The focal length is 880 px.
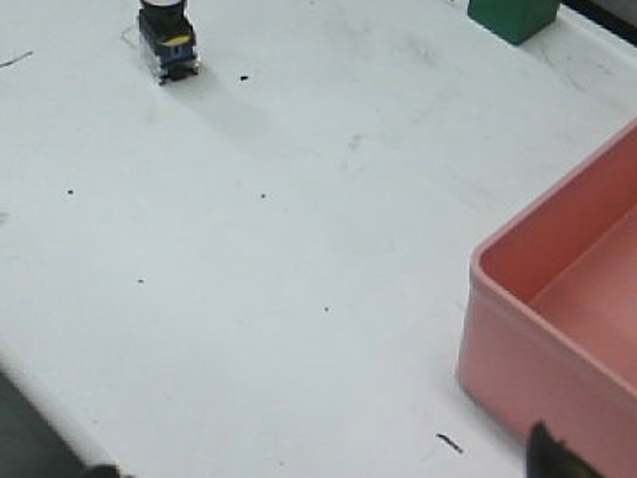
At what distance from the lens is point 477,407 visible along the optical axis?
1.520 ft

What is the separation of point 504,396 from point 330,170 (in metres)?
0.197

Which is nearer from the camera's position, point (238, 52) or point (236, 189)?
point (236, 189)

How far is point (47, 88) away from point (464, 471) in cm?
36.7

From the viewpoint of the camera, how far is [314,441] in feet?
1.463

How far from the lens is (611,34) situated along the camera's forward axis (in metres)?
0.660

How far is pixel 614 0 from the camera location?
0.650m

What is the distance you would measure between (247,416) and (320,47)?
0.975 ft

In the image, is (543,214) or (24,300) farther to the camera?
(24,300)

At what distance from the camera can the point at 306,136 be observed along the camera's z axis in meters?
0.582

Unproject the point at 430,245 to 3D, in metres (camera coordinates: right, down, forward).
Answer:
(0.068, 0.004, 0.532)

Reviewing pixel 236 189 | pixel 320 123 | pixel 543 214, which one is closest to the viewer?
pixel 543 214

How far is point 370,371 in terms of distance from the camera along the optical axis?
474mm

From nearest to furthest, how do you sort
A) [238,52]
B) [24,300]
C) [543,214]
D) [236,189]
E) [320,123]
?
[543,214] < [24,300] < [236,189] < [320,123] < [238,52]

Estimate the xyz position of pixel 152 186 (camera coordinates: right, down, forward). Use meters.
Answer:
(-0.103, -0.032, 0.546)

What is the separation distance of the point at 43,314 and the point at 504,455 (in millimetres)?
259

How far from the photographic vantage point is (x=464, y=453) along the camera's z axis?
44.6cm

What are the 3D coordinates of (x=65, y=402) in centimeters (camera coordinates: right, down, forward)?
(-13.1, 8.4, 45.1)

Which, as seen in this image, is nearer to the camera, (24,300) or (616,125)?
(24,300)

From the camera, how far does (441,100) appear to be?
0.611 metres

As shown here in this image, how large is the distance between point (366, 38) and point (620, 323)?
0.280m

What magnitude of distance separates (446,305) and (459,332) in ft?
0.062

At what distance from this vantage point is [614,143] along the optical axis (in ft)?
1.463
